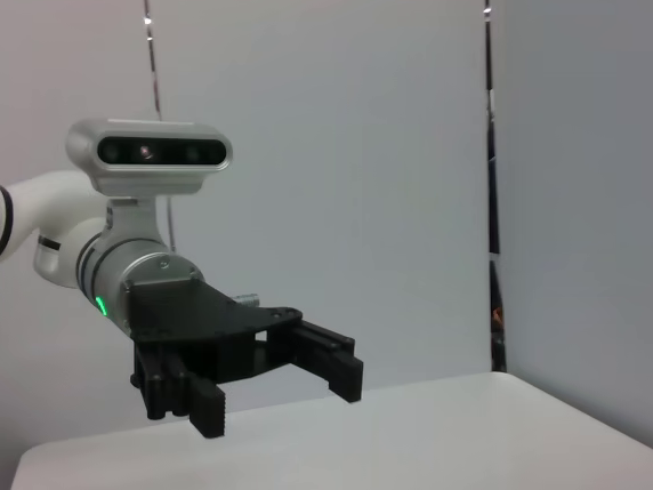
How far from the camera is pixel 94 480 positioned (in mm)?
670

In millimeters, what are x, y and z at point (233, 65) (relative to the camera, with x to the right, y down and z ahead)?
(-103, -198, 771)

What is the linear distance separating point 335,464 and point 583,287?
336 millimetres

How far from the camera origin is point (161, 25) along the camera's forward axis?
744mm

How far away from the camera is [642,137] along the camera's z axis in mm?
658

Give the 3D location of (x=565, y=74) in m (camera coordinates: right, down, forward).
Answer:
(0.257, -0.183, 0.750)

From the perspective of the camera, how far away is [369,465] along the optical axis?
2.201 feet

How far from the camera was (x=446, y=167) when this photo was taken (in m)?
0.866

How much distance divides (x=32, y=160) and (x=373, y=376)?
0.472m

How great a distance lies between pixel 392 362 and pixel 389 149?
0.892 ft

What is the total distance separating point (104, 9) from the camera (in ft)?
2.391

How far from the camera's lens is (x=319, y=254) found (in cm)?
83.1

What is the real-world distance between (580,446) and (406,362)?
253 mm

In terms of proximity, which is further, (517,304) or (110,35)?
(517,304)

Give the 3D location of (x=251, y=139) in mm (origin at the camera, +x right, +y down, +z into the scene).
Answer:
(-85, -119, 787)

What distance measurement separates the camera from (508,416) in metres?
0.780

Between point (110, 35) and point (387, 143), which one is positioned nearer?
point (110, 35)

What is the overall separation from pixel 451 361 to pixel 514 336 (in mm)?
91

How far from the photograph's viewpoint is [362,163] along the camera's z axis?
32.72 inches

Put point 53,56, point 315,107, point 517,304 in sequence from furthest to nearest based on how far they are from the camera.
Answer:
point 517,304 → point 315,107 → point 53,56

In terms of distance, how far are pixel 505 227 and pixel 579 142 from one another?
0.610 ft

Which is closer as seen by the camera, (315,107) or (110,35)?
(110,35)

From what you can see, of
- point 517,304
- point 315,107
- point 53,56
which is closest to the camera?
point 53,56
